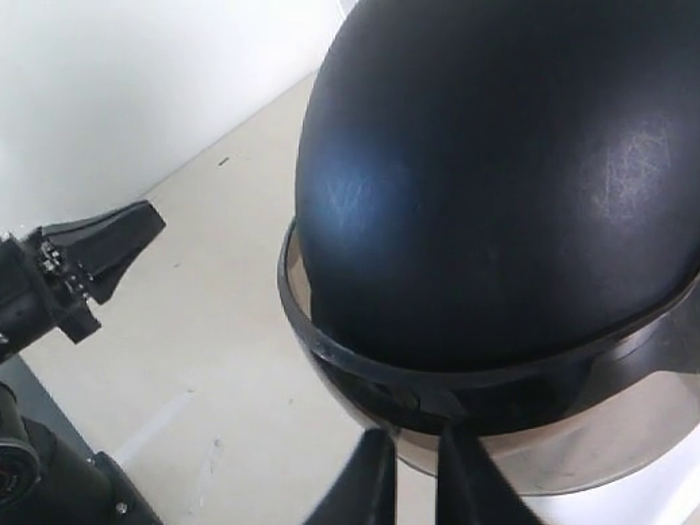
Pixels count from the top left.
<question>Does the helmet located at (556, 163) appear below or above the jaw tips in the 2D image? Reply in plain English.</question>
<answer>The helmet located at (556, 163) appears above the jaw tips in the 2D image.</answer>
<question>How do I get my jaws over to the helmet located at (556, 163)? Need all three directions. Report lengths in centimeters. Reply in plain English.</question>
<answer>4.7 centimetres to the right, 3.5 centimetres up and 12.0 centimetres forward from the fingertips.</answer>
